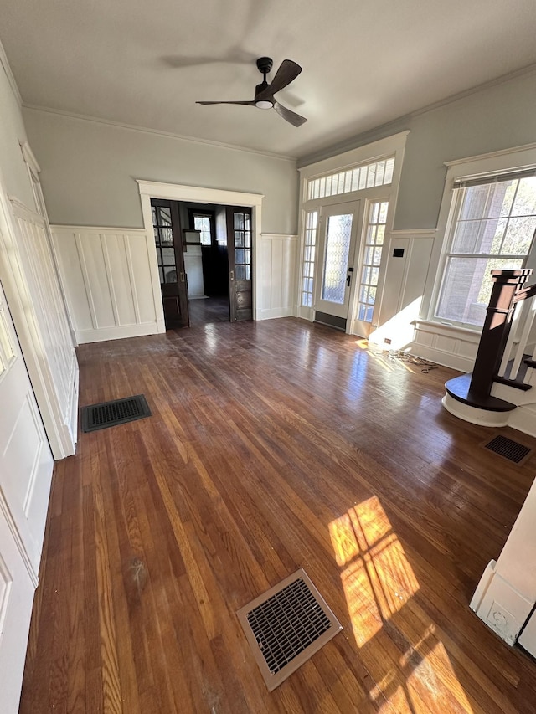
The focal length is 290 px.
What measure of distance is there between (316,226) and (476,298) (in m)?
3.23

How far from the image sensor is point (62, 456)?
2.09m

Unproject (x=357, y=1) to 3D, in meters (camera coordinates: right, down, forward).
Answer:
(0.65, -2.60, 2.08)

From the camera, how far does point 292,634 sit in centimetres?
114

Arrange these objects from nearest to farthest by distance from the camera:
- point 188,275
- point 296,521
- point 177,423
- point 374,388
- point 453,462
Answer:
point 296,521 < point 453,462 < point 177,423 < point 374,388 < point 188,275

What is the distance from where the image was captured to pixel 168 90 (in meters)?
3.26

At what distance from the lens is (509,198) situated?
3068 millimetres

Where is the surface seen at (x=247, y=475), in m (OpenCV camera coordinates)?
(-0.14, 0.82, 1.96)

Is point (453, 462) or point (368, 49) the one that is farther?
point (368, 49)

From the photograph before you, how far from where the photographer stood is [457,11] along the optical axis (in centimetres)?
213

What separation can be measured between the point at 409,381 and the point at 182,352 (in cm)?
308

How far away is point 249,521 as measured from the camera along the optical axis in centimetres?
163

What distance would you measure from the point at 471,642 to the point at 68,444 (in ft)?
8.28

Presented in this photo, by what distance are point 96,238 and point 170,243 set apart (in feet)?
3.84

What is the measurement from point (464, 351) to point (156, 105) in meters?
4.98

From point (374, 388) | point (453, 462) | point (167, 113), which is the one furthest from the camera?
point (167, 113)

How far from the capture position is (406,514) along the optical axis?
1.69m

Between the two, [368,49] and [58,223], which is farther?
[58,223]

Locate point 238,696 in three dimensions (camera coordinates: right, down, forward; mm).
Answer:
(-103, 1173, 986)

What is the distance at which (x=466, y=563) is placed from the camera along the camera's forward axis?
142 cm

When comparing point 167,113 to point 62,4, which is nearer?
point 62,4

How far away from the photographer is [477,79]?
297 cm

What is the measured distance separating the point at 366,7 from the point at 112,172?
3722mm
